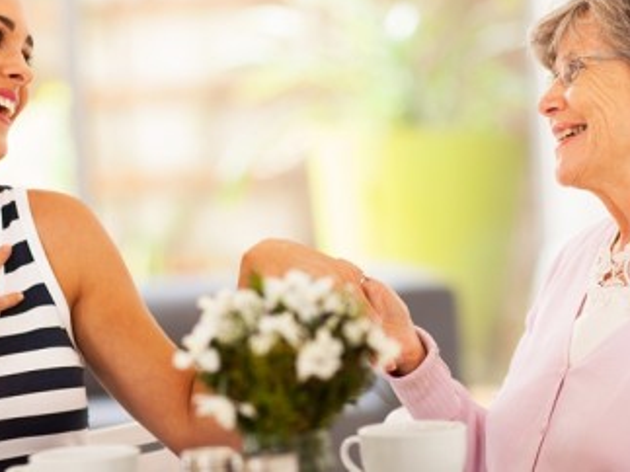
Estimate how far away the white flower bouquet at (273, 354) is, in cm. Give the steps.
Edges: (173, 357), (397, 356)
True span ≈ 17.6 cm
Span in pixels = √((397 - 173)² + (357 - 356)²) = 224 px
Focal length ≈ 2300 px
Depth = focal length · true span / span in pixels = 2300 · 17.6 / 224 = 180.7 cm
